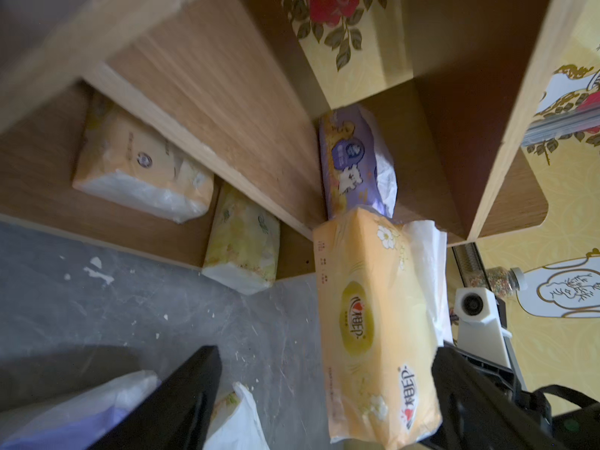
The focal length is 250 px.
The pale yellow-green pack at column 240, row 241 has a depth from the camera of 29.7 centimeters.
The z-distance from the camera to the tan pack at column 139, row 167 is 20.7 centimeters.
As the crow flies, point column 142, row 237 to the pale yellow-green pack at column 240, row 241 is 9.3 centimeters.
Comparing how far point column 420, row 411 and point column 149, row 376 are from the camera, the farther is point column 149, row 376.
